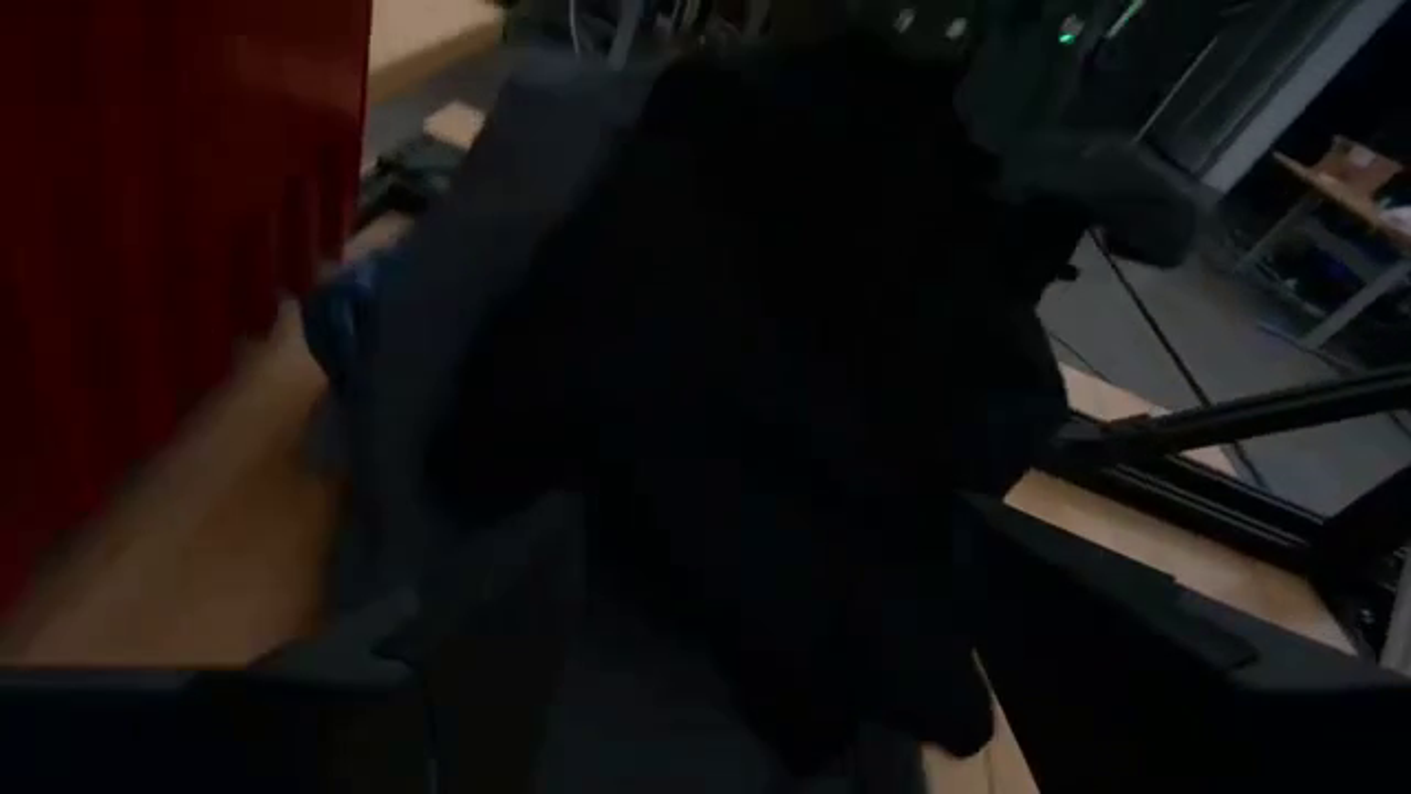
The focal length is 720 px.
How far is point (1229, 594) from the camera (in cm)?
48.8
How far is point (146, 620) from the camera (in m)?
0.234
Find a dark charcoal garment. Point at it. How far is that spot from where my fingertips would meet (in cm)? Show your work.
Where the fingertips would meet: at (777, 528), depth ≈ 11.0 cm
Dark charcoal garment: at (752, 353), depth ≈ 23.2 cm
Ahead = object depth − fingertip depth = 23.2 − 11.0 = 12.2 cm
Right of the fingertips ≈ 0.3 cm
Down from the fingertips ≈ -3.5 cm
Total distance = √(ahead² + right² + down²) = √(12.2² + 0.3² + (-3.5)²) = 12.7 cm
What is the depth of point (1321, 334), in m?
4.210
